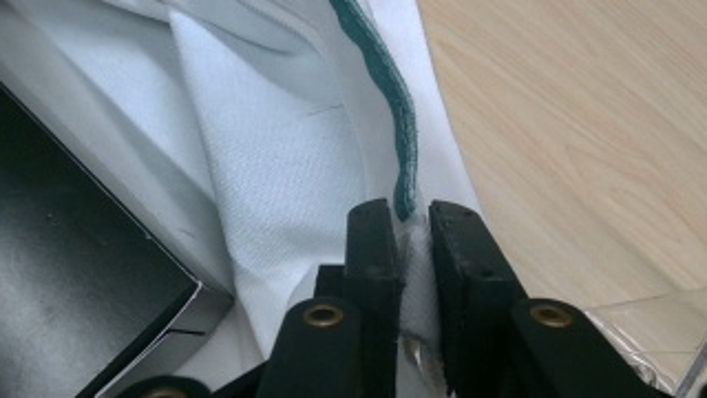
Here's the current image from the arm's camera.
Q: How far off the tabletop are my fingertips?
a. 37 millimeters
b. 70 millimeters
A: b.
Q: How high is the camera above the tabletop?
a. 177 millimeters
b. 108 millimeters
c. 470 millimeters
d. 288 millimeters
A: a.
